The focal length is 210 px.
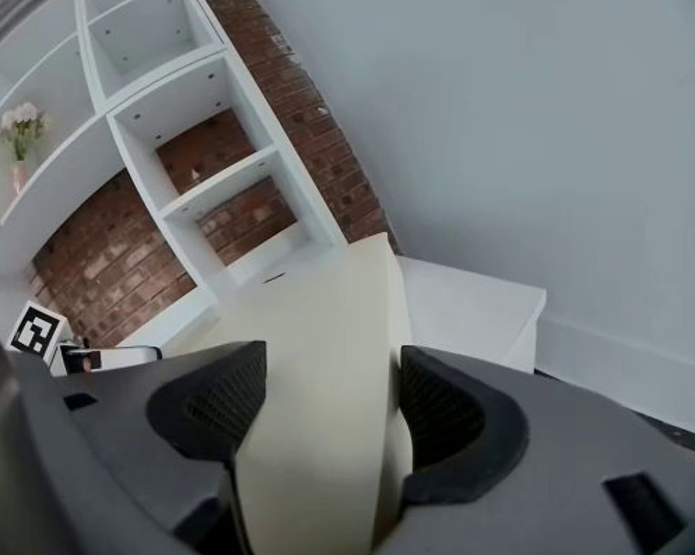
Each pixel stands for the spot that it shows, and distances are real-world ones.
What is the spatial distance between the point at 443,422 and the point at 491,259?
634mm

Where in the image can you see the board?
(308, 452)

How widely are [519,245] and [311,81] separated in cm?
87.4

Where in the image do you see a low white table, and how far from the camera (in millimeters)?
[477, 305], 184 millimeters

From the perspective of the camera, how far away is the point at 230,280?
0.543m

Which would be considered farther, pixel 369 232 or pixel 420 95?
pixel 369 232

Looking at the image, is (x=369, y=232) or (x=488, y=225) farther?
(x=369, y=232)

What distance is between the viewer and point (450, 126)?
38.2 cm

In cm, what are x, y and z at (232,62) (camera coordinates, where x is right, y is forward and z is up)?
(-22.4, 25.1, 42.0)

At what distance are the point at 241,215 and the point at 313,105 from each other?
1.606ft

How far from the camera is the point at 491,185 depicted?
16.10 inches

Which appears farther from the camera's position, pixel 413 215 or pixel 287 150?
pixel 413 215

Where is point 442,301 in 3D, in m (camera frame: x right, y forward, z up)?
(0.099, 0.214, -0.026)

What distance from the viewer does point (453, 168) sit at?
460 millimetres

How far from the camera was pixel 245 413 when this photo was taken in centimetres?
7.9

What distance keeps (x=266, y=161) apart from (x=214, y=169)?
0.317 metres

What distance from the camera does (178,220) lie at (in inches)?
14.46

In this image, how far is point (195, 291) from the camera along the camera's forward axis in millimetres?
538

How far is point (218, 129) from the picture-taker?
1.660 feet
